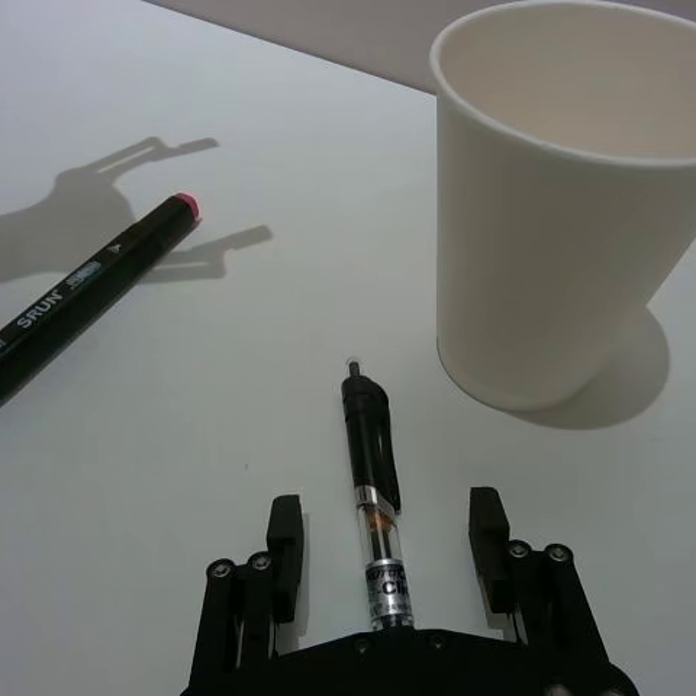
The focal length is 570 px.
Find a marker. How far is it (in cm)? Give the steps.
Location: (5, 363)
Endpoints: (27, 308), (63, 348)
Apparent size = √((63 − 27)² + (348 − 308)²) = 54 px
Physical size ≈ 2.0 cm
Depth = focal length × physical size / apparent size = 570 × 2.0 / 54 = 21.1 cm
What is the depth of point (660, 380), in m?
0.236
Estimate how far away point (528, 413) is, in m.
0.227
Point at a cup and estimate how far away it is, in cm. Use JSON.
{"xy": [601, 123], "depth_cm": 19.4}
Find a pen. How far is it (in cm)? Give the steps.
Location: (366, 402)
Endpoints: (354, 496), (397, 491)
Apparent size = √((397 − 354)² + (496 − 491)²) = 43 px
Physical size ≈ 1.4 cm
Depth = focal length × physical size / apparent size = 570 × 1.4 / 43 = 18.6 cm
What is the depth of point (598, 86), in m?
0.187
